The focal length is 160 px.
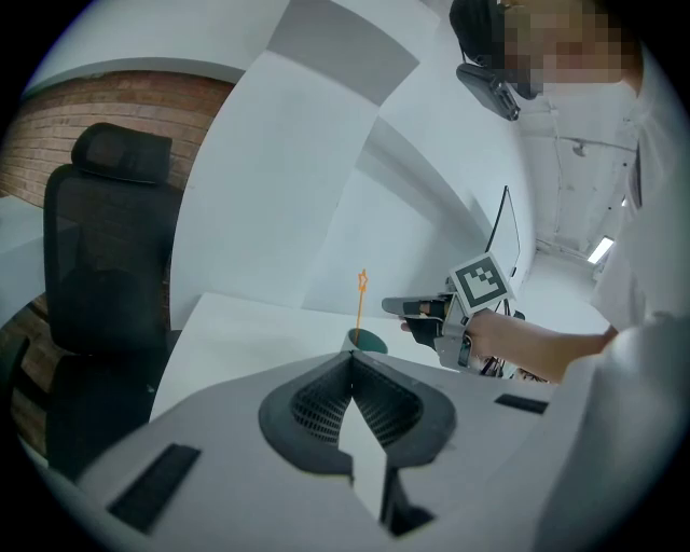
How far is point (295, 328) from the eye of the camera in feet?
1.386

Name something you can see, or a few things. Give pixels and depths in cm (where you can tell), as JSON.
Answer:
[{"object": "orange star stick", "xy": [363, 286]}, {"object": "white table", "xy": [249, 335], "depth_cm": 31.9}, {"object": "dark green cup", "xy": [367, 344], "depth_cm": 30.3}, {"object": "black office chair", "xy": [109, 260]}]

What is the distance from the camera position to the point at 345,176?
438mm

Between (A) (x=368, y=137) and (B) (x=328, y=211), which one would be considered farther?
(A) (x=368, y=137)

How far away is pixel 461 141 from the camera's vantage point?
0.606 m

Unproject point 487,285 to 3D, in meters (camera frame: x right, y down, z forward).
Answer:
(0.176, 0.014, 0.167)

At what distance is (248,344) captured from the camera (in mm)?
295

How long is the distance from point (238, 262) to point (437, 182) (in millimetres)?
909

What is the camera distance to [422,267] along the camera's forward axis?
3.297 feet

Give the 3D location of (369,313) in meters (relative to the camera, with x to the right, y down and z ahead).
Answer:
(0.128, 0.230, 0.940)

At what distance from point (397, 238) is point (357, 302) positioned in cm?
40.2

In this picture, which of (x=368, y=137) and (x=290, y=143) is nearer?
(x=290, y=143)

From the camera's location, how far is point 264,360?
0.914 feet

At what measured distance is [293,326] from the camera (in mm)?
427

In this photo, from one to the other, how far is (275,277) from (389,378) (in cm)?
45.7

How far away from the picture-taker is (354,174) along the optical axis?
2.025 ft

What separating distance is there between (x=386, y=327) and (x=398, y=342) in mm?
101

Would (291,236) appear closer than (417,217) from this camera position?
Yes
